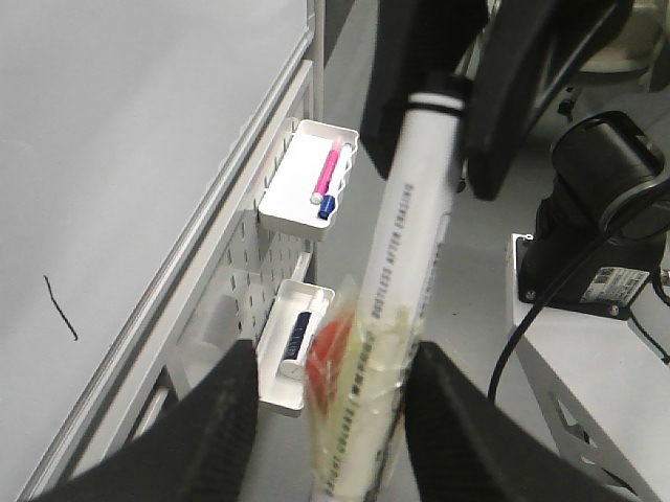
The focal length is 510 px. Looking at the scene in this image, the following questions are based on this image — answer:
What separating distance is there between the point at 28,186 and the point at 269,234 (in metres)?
0.439

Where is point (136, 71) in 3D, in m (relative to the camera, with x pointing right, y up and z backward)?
(-0.111, 0.088, -0.289)

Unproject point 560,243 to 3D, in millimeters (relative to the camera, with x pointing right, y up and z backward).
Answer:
(185, -11, -426)

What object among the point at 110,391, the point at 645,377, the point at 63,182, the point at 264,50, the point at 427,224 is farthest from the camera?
the point at 264,50

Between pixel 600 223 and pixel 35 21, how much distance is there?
371 mm

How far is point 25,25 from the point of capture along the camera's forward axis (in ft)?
0.681

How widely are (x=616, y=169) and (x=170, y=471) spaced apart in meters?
0.391

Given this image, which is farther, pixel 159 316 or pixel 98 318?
pixel 159 316

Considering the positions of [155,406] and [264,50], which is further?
[264,50]

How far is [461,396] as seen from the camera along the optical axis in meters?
0.088

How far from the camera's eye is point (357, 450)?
107 millimetres

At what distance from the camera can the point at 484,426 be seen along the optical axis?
80mm

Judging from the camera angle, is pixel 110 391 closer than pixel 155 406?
Yes

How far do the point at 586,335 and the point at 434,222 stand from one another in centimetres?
40.7

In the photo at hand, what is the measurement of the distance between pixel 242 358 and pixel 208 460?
0.097 ft

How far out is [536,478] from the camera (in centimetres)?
6.7

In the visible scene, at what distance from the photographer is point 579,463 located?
47.4 centimetres

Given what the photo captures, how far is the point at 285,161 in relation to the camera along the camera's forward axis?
0.646 metres

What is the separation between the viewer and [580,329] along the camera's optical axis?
0.447 m

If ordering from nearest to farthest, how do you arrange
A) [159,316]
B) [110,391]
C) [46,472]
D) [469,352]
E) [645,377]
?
[46,472]
[110,391]
[159,316]
[645,377]
[469,352]

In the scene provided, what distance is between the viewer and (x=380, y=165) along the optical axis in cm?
11.5

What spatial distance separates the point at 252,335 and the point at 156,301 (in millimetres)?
327

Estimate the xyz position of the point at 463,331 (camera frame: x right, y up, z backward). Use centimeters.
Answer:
(31.3, -24.7, -126.7)
